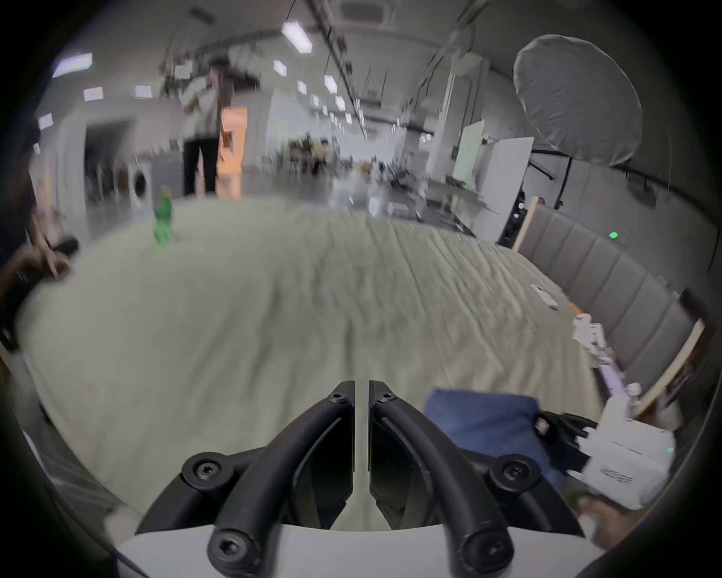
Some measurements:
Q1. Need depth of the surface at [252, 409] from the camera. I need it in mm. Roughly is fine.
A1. 189

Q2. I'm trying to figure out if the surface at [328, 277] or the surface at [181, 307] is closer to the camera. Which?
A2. surface at [181, 307]

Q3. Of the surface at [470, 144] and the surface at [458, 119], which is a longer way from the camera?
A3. surface at [458, 119]

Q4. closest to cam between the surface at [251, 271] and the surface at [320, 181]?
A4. surface at [251, 271]

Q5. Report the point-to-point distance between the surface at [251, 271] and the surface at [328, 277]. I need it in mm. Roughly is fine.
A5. 163

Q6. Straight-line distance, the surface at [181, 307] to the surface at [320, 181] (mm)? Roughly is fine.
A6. 5396

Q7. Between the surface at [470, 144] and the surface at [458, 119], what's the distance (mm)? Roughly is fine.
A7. 2100

